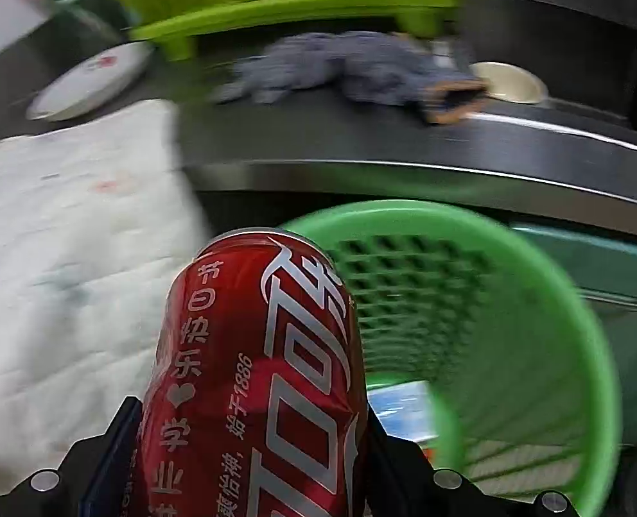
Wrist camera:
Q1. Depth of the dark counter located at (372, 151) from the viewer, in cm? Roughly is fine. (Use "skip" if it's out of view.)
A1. About 27 cm

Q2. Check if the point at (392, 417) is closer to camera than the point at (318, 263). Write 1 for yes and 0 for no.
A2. 0

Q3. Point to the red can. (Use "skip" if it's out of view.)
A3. (250, 433)

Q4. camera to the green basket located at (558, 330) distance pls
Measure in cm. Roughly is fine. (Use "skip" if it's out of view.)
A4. About 22 cm

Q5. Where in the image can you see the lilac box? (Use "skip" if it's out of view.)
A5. skip

